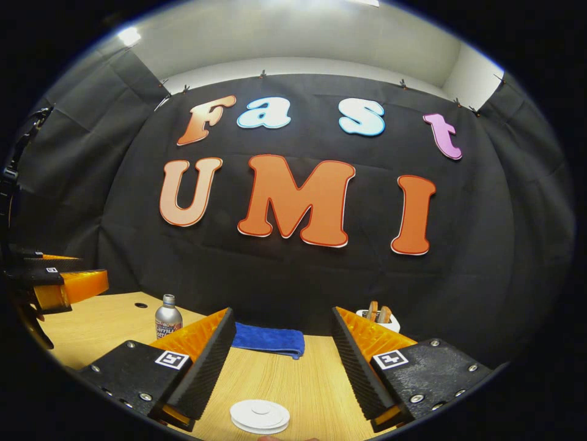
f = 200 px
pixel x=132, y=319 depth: 0.401 metres
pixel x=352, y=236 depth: 0.597 metres
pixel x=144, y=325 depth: 0.398 metres
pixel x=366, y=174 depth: 0.617 metres
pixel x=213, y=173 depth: 0.673 metres
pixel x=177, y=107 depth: 0.815 metres
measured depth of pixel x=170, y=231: 0.656 metres
